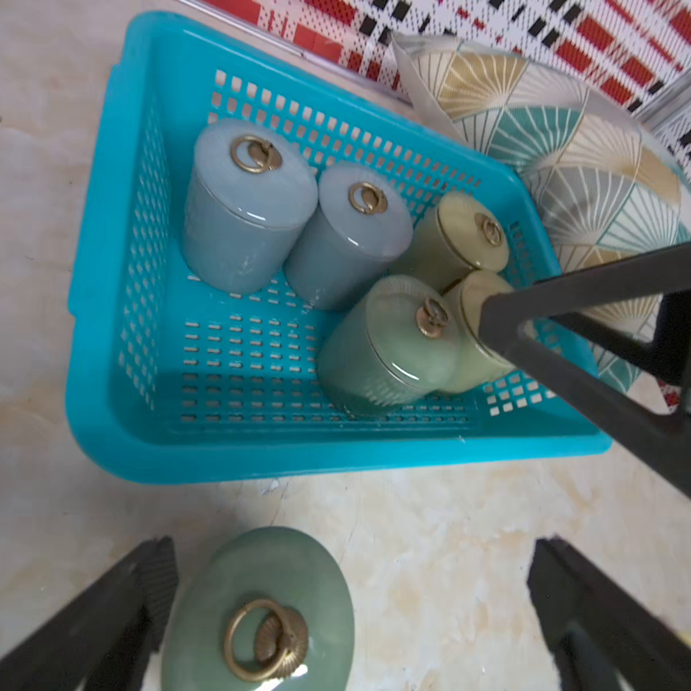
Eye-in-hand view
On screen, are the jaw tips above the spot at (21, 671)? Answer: Yes.
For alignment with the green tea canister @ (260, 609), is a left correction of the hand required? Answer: Yes.
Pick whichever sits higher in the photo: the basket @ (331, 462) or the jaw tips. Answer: The basket @ (331, 462).
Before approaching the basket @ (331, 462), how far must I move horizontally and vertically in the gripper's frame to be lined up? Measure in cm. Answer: left: 0.8; down: 3.7
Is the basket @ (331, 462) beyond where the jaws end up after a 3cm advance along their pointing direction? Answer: Yes.
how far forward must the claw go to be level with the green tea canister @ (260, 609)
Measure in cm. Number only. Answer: 2.9
